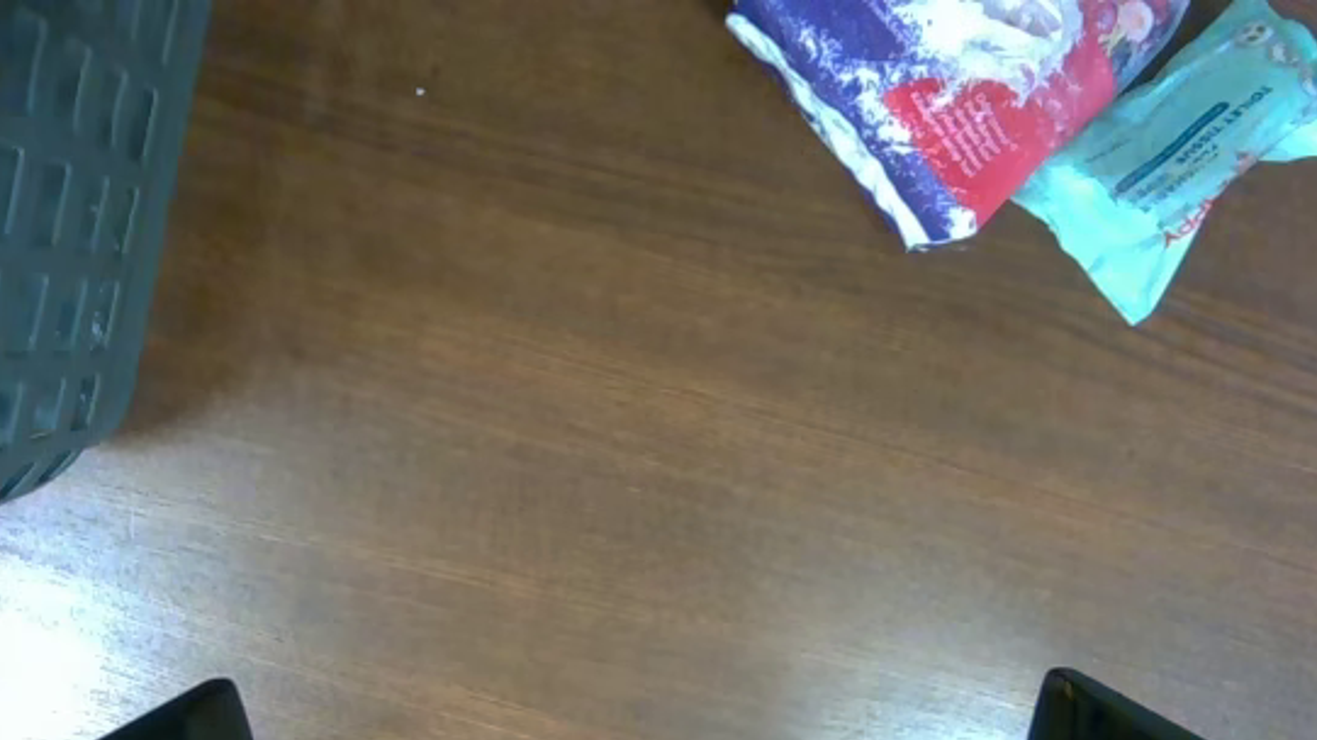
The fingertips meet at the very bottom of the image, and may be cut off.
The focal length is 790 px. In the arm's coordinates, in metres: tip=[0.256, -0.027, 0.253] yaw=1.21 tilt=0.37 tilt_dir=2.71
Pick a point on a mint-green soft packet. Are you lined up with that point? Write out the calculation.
Mint-green soft packet: at (1247, 101)
Where the gripper would land: (626, 465)
Error right in the image ≈ 0.239 m
Error up in the image ≈ 0.151 m
Image right, in the arm's axes = (cos(yaw), sin(yaw)) = (cos(1.21), sin(1.21)) = (0.353, 0.936)
Image up, in the arm's axes = (-sin(yaw), cos(yaw)) = (-0.936, 0.353)
Move = error right × image right + error up × image up = 0.239 × (0.353, 0.936) + 0.151 × (-0.936, 0.353) = (-0.057, 0.277) m
Goal = tip + move = (0.256, -0.027) + (-0.057, 0.277) = (0.199, 0.250) m
Distance to move = √((-0.057)² + 0.277²) = 0.283 m
Lined up (within 0.02 m)? 0.283 ≥ 0.02, so no
